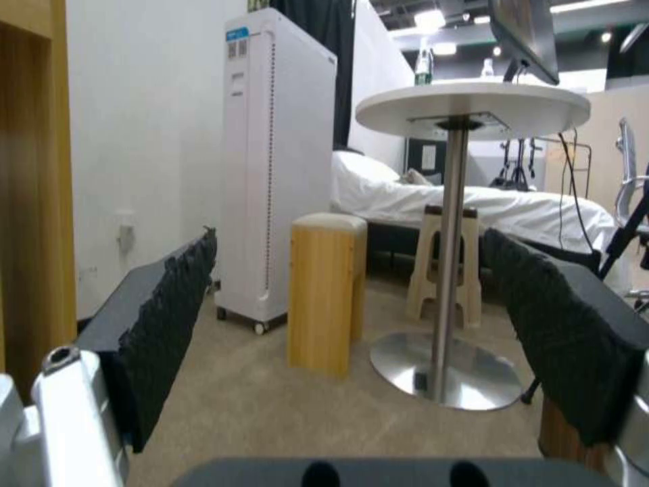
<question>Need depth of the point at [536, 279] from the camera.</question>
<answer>0.10 meters.</answer>
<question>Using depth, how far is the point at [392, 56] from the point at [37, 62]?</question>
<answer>4.27 meters.</answer>
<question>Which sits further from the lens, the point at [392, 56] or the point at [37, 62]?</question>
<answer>The point at [392, 56].</answer>
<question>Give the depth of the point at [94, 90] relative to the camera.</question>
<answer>1.32 meters.</answer>
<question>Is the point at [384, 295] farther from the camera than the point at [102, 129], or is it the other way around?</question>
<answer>The point at [384, 295].</answer>
